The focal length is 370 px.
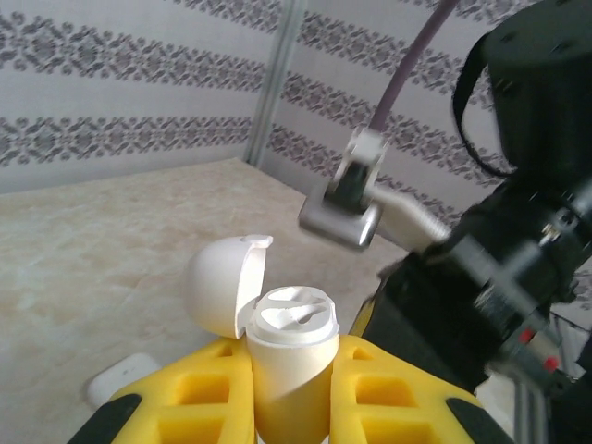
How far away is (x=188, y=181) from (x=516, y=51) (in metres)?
0.66

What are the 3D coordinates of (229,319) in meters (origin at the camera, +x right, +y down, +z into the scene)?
(-0.013, 0.020, 0.077)

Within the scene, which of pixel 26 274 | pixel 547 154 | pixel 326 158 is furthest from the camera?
pixel 326 158

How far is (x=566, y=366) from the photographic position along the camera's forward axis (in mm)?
564

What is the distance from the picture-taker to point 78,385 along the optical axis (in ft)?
1.03

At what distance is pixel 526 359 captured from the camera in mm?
142

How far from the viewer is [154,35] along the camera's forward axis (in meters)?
0.61

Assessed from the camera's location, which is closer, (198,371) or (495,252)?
(198,371)

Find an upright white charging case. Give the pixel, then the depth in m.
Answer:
(291, 350), 0.073 m

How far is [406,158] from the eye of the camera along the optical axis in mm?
790

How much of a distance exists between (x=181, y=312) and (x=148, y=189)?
31.3 cm

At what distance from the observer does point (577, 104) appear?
0.14 meters

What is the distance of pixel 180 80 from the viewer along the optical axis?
2.286ft

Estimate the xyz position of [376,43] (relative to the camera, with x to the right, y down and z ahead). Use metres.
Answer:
(0.184, -0.385, 0.764)

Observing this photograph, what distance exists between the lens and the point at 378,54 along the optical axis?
767 millimetres

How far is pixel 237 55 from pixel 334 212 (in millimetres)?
710

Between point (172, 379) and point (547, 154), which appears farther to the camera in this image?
point (547, 154)

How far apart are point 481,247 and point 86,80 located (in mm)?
599
